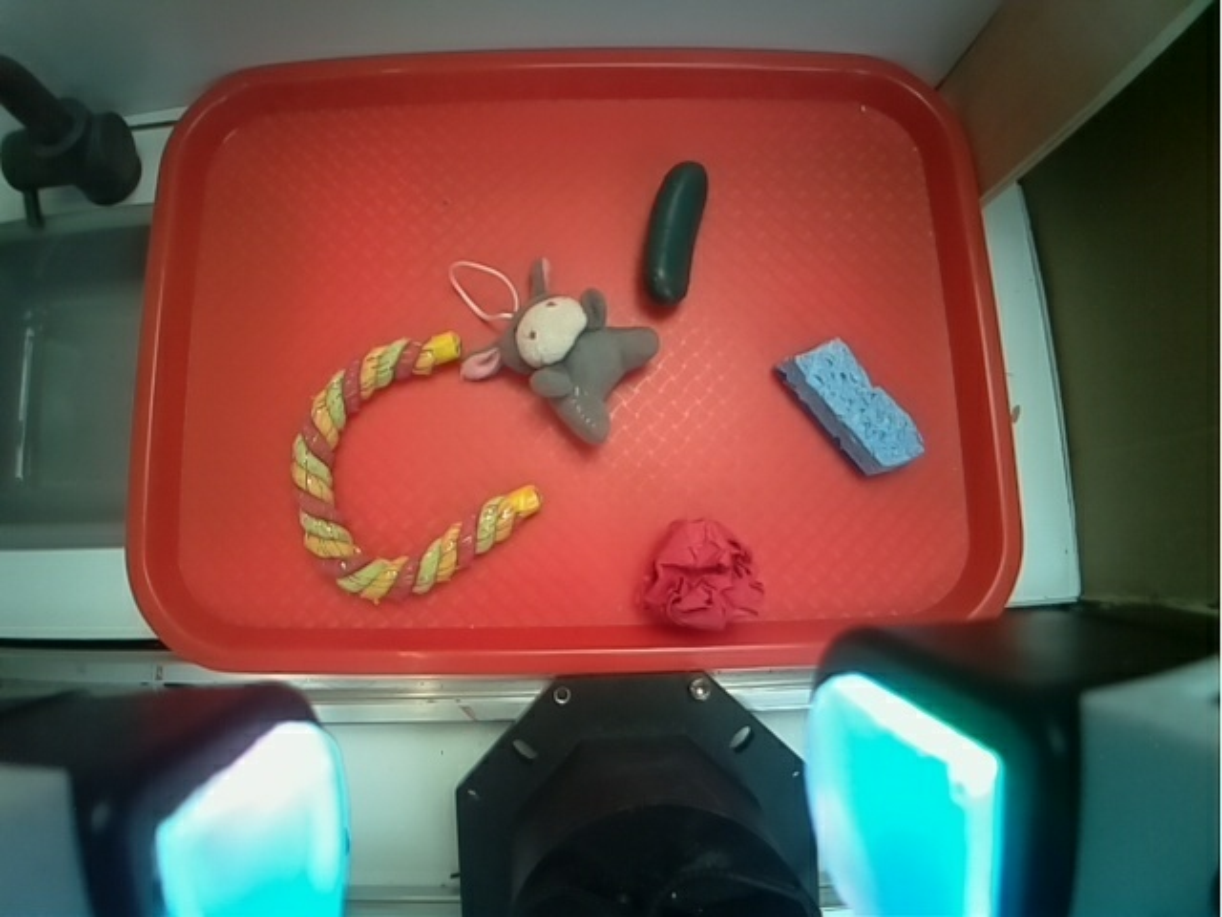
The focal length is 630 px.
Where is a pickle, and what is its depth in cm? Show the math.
Location: (674, 232)
Opposite edges: (657, 305), (688, 161)
Apparent size = √((688 - 657)² + (305 - 161)²) = 147 px
Physical size ≈ 7.2 cm
Distance = focal length × physical size / apparent size = 630 × 7.2 / 147 = 30.9 cm
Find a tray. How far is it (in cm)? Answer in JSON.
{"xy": [575, 117], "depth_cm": 32.5}
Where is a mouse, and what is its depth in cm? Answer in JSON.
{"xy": [575, 354], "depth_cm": 27.8}
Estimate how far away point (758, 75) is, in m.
0.316
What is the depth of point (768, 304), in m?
0.312
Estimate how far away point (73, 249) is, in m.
0.330
